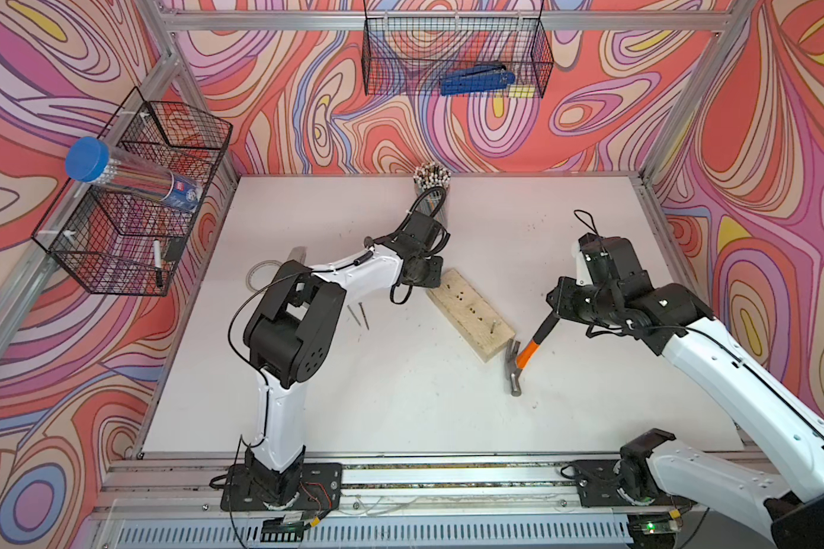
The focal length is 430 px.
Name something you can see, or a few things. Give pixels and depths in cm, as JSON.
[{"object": "clear bottle blue cap", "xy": [89, 159], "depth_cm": 63.0}]
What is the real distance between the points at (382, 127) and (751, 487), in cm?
97.7
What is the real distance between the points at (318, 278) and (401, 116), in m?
0.671
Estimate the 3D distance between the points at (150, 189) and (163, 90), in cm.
25.2
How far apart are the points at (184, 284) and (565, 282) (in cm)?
85.3
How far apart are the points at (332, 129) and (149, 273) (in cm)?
57.8
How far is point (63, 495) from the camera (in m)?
0.674
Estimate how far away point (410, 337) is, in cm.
93.9
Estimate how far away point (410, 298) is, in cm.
86.7
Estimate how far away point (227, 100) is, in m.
1.064
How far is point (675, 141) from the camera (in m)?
1.152
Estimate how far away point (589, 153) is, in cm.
122.4
